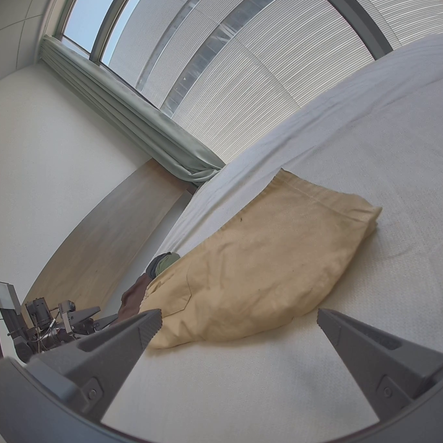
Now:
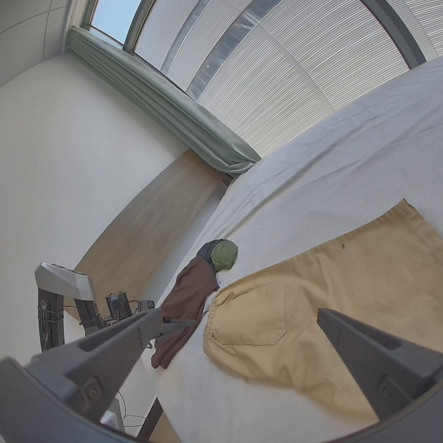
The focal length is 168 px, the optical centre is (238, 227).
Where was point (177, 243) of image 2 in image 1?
[136, 258]
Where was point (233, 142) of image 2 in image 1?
[196, 149]
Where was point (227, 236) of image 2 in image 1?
[177, 249]
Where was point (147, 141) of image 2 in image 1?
[108, 152]
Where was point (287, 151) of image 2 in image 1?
[248, 154]
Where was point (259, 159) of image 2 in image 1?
[223, 166]
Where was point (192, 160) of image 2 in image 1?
[154, 169]
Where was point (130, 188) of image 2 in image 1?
[87, 201]
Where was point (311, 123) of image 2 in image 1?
[275, 125]
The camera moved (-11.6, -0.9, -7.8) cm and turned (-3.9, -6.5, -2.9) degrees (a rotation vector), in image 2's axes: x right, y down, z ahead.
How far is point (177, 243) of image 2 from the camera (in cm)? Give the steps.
Match in image 1: (136, 258)
Lens distortion: too large to triangulate
Depth by eye ≈ 105.9 cm
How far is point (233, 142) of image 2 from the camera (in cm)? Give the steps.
Match in image 1: (196, 149)
Lens distortion: too large to triangulate
Depth by eye ≈ 123.3 cm
